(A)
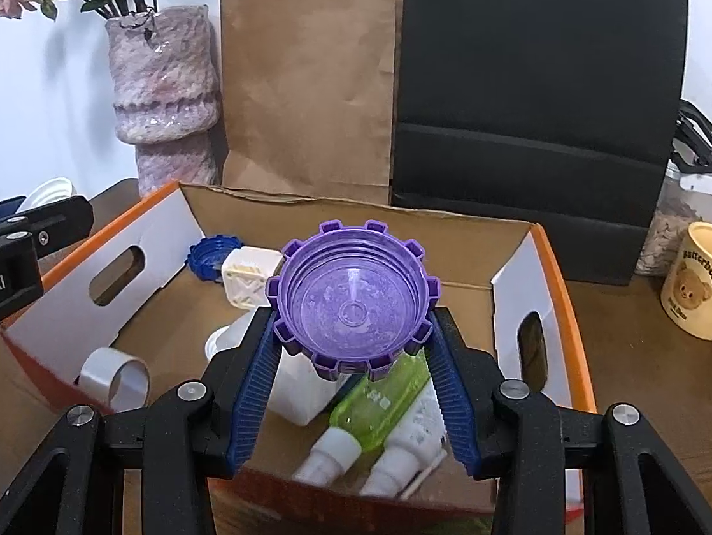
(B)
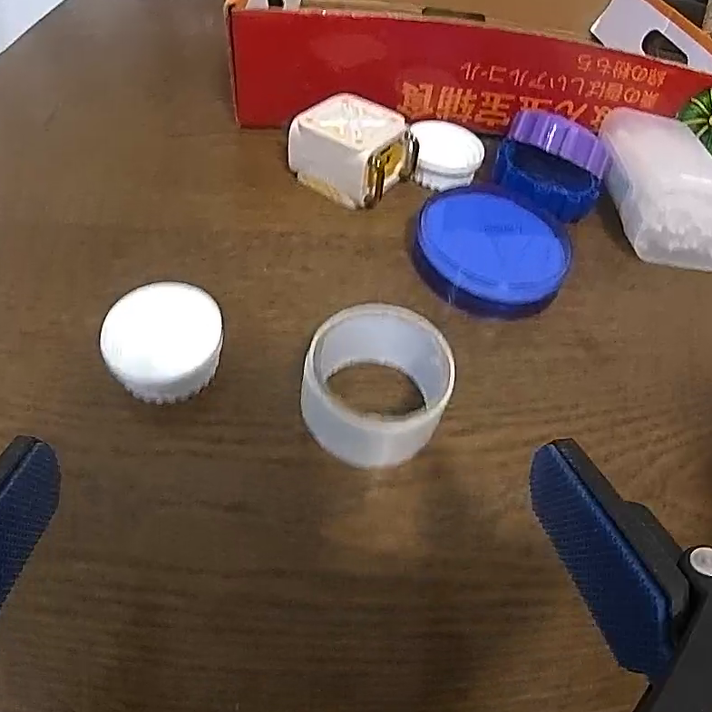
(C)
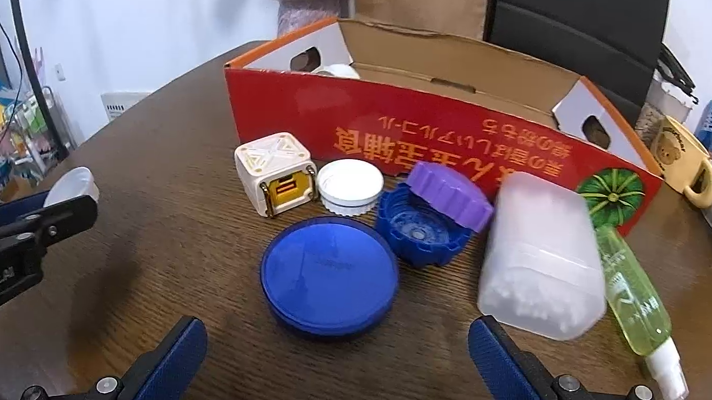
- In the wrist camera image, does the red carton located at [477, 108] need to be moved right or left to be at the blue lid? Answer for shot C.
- left
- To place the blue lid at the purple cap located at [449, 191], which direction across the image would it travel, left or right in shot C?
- right
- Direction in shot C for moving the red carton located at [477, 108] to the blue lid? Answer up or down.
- down
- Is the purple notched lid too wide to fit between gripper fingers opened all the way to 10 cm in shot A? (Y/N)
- N
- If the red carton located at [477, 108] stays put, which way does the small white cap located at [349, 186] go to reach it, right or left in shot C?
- right
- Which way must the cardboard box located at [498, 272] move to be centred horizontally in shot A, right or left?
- left
